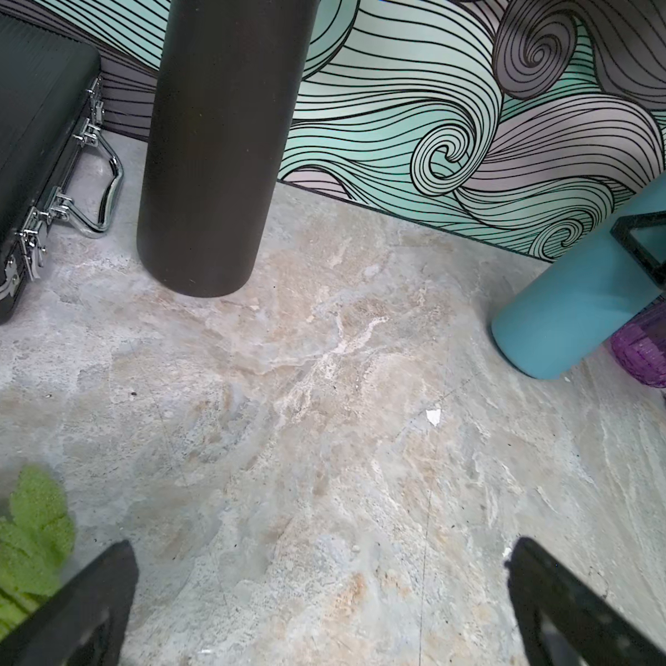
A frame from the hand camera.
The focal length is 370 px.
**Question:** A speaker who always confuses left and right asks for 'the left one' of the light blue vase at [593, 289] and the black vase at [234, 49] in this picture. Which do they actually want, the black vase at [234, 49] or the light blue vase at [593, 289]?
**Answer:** the light blue vase

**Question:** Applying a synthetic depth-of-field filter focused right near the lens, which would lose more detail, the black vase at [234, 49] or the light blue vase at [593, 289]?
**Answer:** the light blue vase

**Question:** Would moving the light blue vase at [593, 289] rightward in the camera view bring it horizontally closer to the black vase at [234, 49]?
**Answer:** no

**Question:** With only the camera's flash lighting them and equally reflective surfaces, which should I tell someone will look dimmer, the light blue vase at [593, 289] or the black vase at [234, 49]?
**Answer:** the light blue vase

